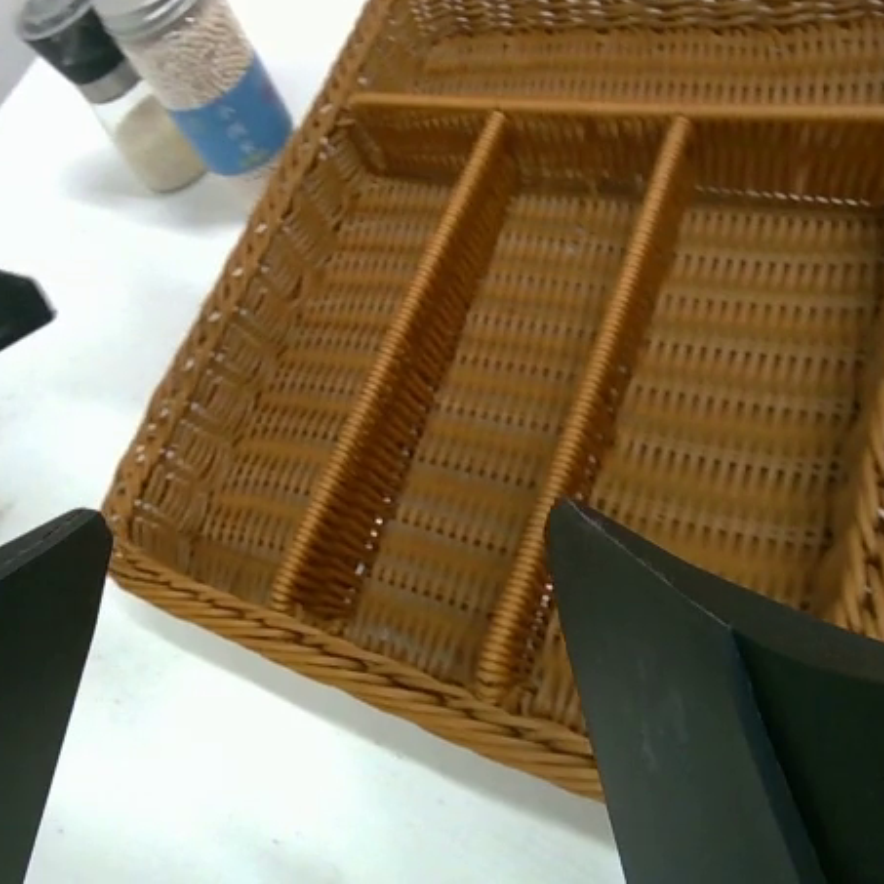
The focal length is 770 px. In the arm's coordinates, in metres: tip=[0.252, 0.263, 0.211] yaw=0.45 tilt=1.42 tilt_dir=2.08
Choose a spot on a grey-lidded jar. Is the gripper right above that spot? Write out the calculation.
Grey-lidded jar: pixel (162, 6)
Going straight down, the gripper lands at: (483, 667)
Offset right in the picture ≈ -0.101 m
Offset up in the picture ≈ 0.288 m
Picture right, in the arm's axes = (cos(yaw), sin(yaw)) = (cos(0.45), sin(0.45)) = (0.900, 0.435)
Picture up, in the arm's axes = (-sin(yaw), cos(yaw)) = (-0.435, 0.900)
Move = offset right × picture right + offset up × picture up = -0.101 × (0.900, 0.435) + 0.288 × (-0.435, 0.900) = (-0.216, 0.215) m
Target = tip + move = (0.252, 0.263) + (-0.216, 0.215) = (0.036, 0.478) m
Distance to move = √((-0.216)² + 0.215²) = 0.305 m
Lined up (within 0.02 m)? 0.305 ≥ 0.02, so no
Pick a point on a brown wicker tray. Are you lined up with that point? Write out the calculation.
Brown wicker tray: pixel (605, 235)
Going straight down, the gripper lands at: (483, 667)
Offset right in the picture ≈ 0.071 m
Offset up in the picture ≈ 0.208 m
Picture right, in the arm's axes = (cos(yaw), sin(yaw)) = (cos(0.45), sin(0.45)) = (0.900, 0.435)
Picture up, in the arm's axes = (-sin(yaw), cos(yaw)) = (-0.435, 0.900)
Move = offset right × picture right + offset up × picture up = 0.071 × (0.900, 0.435) + 0.208 × (-0.435, 0.900) = (-0.027, 0.218) m
Target = tip + move = (0.252, 0.263) + (-0.027, 0.218) = (0.225, 0.481) m
Distance to move = √((-0.027)² + 0.218²) = 0.220 m
Lined up (within 0.02 m)? 0.220 ≥ 0.02, so no
